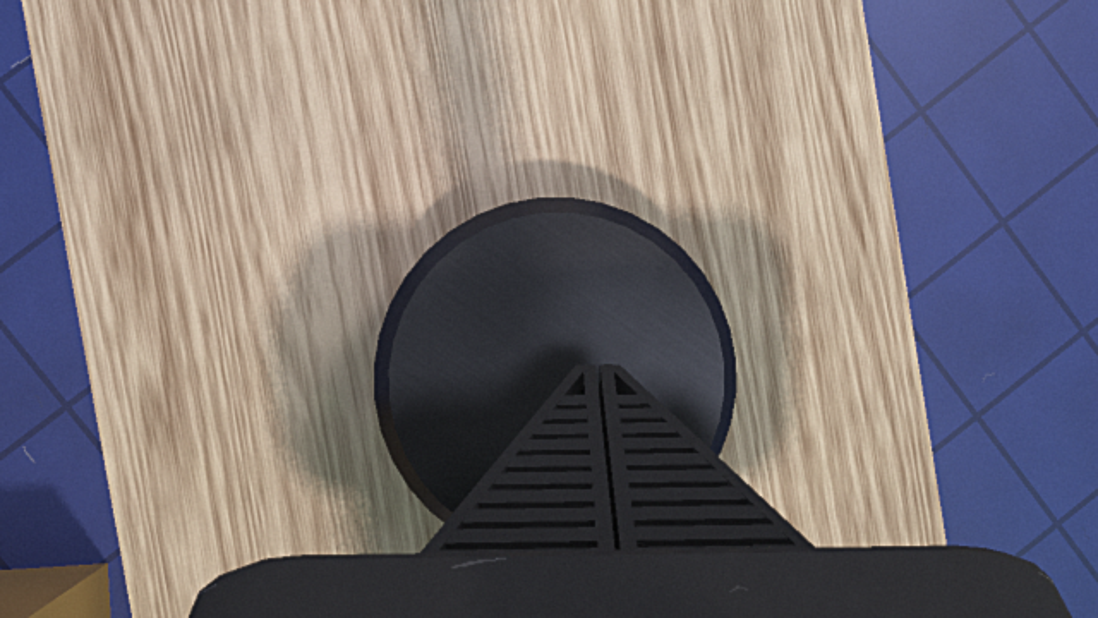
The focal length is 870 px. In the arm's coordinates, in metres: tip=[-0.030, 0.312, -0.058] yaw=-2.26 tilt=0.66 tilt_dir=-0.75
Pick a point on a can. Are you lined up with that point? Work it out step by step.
Can: at (532, 327)
Where the gripper would land, going straight down: (580, 363)
Error right in the picture ≈ -0.011 m
Error up in the picture ≈ 0.009 m
Picture right, in the arm's axes = (cos(yaw), sin(yaw)) = (cos(-2.26), sin(-2.26)) = (-0.636, -0.772)
Picture up, in the arm's axes = (-sin(yaw), cos(yaw)) = (0.772, -0.636)
Move = error right · picture right + error up · picture up = -0.011 · (-0.636, -0.772) + 0.009 · (0.772, -0.636) = (0.014, 0.003) m
New position = tip + move = (-0.030, 0.312) + (0.014, 0.003) = (-0.016, 0.315) m
Distance to move = √(0.014² + 0.003²) = 0.014 m
Lined up (within 0.02 m)? 0.014 < 0.02, so yes
